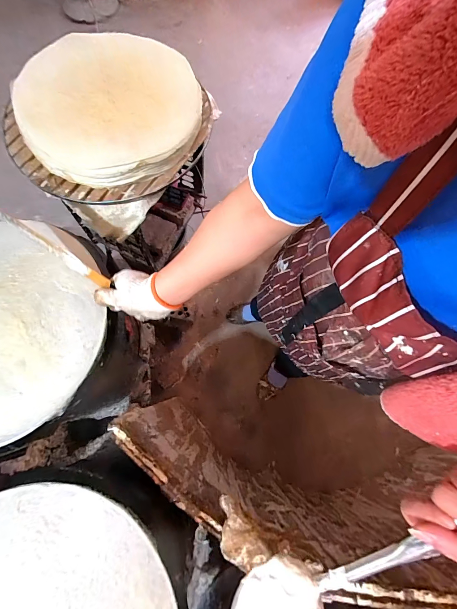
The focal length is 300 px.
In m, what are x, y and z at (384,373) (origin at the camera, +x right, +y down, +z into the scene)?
(0.210, 0.091, 0.432)

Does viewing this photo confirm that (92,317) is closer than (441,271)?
No

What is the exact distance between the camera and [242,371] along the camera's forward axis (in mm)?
1333

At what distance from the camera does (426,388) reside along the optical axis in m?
0.278

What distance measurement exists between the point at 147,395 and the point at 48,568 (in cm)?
67.7

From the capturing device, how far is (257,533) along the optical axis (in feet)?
1.713

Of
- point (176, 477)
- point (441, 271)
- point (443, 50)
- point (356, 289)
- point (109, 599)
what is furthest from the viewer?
point (176, 477)

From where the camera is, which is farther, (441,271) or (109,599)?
(109,599)

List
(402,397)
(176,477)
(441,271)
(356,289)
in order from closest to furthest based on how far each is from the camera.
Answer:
(441,271), (356,289), (402,397), (176,477)

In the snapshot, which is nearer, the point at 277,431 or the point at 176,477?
the point at 176,477

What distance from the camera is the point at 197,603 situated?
782 millimetres

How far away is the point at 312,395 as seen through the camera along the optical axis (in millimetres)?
1319

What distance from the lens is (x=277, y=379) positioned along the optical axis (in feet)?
4.237

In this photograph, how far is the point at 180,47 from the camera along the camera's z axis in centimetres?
187.8

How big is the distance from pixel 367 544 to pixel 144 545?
0.529 meters

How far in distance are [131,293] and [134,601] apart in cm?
39.3

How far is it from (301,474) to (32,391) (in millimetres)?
1138

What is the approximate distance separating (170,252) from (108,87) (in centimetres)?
52.9

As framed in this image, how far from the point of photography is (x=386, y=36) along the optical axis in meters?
0.141

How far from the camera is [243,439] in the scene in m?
1.290

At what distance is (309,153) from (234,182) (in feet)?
5.053

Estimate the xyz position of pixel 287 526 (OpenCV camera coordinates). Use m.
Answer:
(0.129, 0.495, 0.728)

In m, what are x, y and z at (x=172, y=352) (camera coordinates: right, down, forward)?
(-0.263, 0.212, 1.387)
